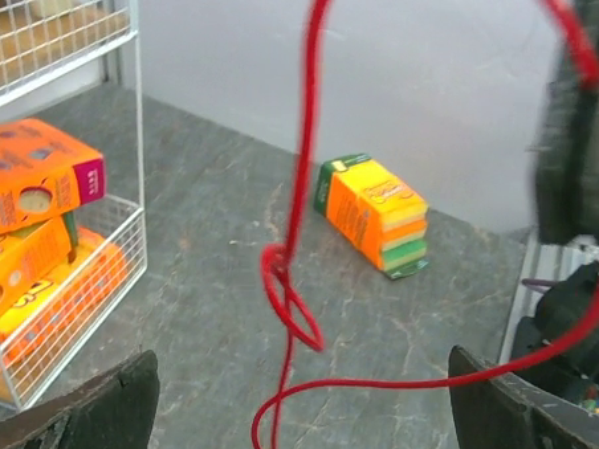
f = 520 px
Fingertips to the orange box at pixel 20,174, what's the distance, in centimeters? A rough figure will do. Just the number.

36

